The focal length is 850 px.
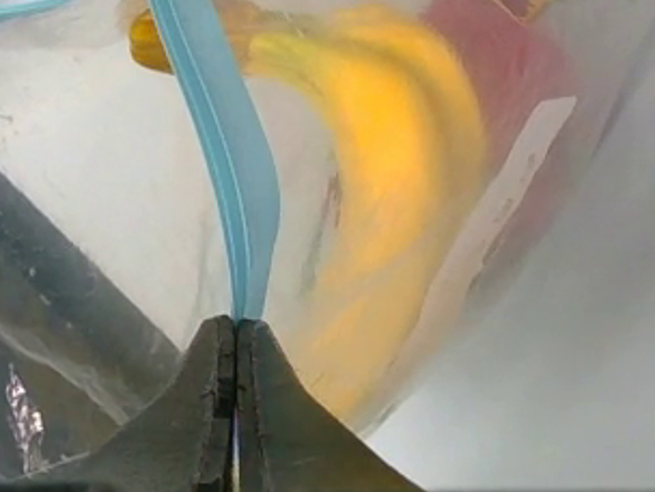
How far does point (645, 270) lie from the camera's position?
14.33 inches

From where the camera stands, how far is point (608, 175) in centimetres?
37.2

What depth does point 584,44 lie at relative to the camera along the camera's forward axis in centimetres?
36.9

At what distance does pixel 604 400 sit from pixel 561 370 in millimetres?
21

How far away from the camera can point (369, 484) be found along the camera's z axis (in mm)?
79

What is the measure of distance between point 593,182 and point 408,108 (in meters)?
0.21

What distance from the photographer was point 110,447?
8.8cm

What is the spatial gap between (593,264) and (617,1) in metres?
0.11

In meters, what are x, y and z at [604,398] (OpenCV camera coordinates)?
(0.116, 0.064, 0.370)

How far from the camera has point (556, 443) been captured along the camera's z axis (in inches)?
14.91

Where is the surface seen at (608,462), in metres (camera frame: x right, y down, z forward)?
(0.118, 0.091, 0.368)

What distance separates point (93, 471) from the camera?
8.0 centimetres

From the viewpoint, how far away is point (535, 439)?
0.38 m

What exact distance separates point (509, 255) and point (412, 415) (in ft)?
0.30

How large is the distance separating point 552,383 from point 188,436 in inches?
12.33

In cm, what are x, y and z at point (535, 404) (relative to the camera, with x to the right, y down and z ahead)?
(9.1, 7.0, 38.4)

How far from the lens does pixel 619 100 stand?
37.1 centimetres
